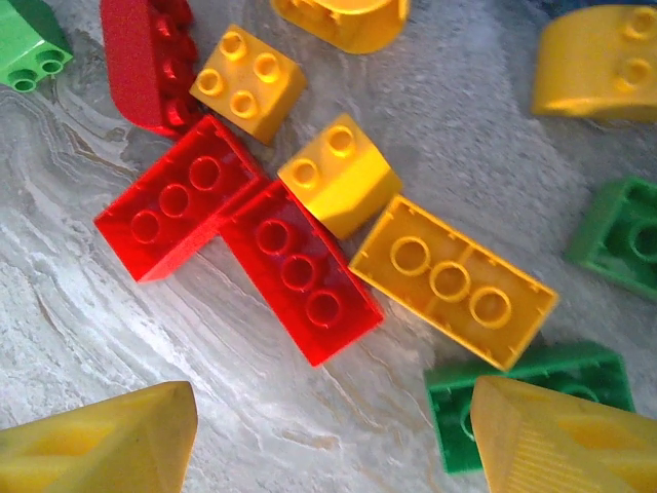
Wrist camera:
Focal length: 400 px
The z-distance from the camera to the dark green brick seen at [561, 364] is 130 millimeters.
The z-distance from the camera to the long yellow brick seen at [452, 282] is 139 millimeters.
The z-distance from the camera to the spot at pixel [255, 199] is 147 millimeters.
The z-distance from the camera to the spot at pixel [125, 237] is 157 millimeters.
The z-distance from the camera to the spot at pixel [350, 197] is 141 millimeters.
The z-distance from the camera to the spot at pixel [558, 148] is 152 millimeters.
